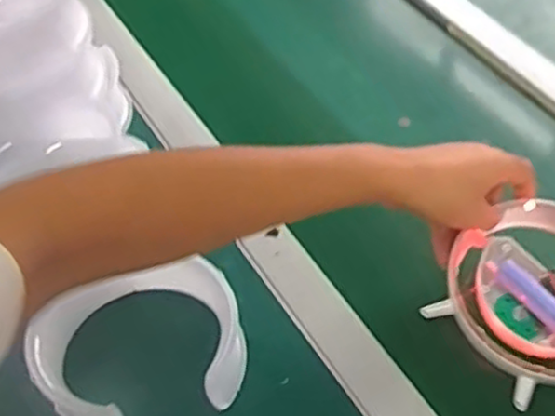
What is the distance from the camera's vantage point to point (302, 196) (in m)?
0.437

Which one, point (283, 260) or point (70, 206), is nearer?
point (70, 206)

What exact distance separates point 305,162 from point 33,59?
26.2 centimetres

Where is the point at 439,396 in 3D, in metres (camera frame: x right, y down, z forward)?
(0.125, 0.147, 0.521)

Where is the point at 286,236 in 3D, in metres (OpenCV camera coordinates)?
(0.008, 0.025, 0.598)

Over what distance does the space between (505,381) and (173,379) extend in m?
0.250

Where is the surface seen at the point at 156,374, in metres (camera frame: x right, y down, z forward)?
(-0.090, 0.125, 0.521)

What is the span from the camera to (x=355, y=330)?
52.9 cm

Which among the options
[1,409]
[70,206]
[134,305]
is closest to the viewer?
[70,206]

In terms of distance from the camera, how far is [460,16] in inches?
31.13

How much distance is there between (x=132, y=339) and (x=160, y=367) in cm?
3.4

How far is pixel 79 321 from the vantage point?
54.8 cm

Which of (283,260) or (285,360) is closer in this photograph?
(285,360)

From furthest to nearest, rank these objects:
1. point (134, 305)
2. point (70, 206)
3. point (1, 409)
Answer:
point (134, 305), point (1, 409), point (70, 206)

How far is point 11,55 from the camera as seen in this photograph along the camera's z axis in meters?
0.564

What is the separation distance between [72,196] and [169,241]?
0.194ft

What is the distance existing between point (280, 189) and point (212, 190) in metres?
0.043

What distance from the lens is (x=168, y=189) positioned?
406 mm

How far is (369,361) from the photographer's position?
20.10 inches

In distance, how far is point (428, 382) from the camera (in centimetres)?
52.7

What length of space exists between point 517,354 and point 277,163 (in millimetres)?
223

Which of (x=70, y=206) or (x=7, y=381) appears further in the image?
(x=7, y=381)

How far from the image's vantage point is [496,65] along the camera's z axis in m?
0.738
